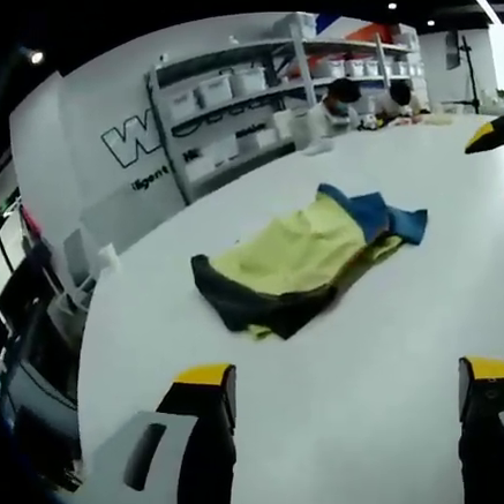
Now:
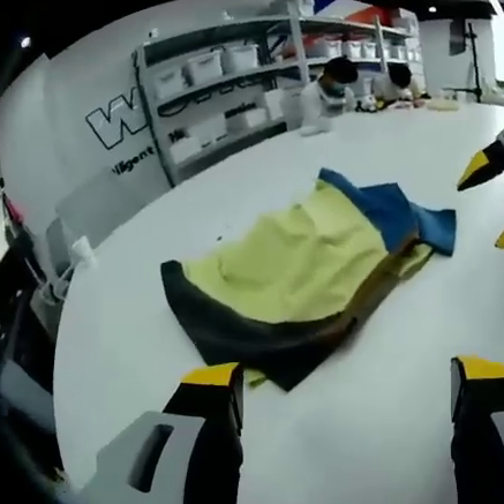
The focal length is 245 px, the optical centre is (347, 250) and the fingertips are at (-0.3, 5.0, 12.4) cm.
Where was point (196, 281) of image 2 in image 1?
[220, 270]
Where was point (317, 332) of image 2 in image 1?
[305, 295]
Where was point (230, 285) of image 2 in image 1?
[246, 271]
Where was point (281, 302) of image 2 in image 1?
[284, 280]
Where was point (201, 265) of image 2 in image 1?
[223, 259]
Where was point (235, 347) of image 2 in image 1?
[249, 310]
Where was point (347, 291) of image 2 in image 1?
[332, 270]
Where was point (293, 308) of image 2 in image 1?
[292, 283]
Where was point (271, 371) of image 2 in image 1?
[274, 326]
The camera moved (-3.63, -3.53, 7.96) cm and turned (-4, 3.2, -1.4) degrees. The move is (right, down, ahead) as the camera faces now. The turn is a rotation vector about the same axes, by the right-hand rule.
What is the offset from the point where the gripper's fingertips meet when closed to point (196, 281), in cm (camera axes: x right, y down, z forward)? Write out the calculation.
Match in image 1: (220, 270)
Lens distortion: too large to triangulate
Depth ~ 24.1 cm
Right of the camera ~ -17.3 cm
Down from the camera ~ 3.6 cm
From the fingertips = (right, down, depth) - fingertips = (-17.3, 3.6, 24.1) - (-0.3, 5.0, 12.4) = (-17.0, -1.4, 11.7) cm
Would the fingertips close on that exact spot? no
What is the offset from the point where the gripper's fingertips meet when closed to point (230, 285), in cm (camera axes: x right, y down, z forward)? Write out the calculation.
Match in image 1: (246, 271)
Lens distortion: large, but it mostly cancels out here
Corrected for the turn = (246, 271) rotated by (4, -3.2, 1.4) degrees = (230, 251)
Parallax in y = 251 - 285 = -34 px
Pixels from centre = 251 - 250 = 1 px
Depth = (focal length * move down - pixels from centre * move ahead) / parallax = (245 * (-3.53) - 1 * 7.96) / (-34) = (-864.85 - 7.96) / (-34) = -872.81 / (-34) = 25.7 cm
Right of the camera ~ -13.5 cm
Down from the camera ~ 4.0 cm
From the fingertips = (right, down, depth) - fingertips = (-13.5, 4.0, 25.7) - (-0.3, 5.0, 12.4) = (-13.2, -1.0, 13.3) cm
Would the fingertips close on that exact spot? no
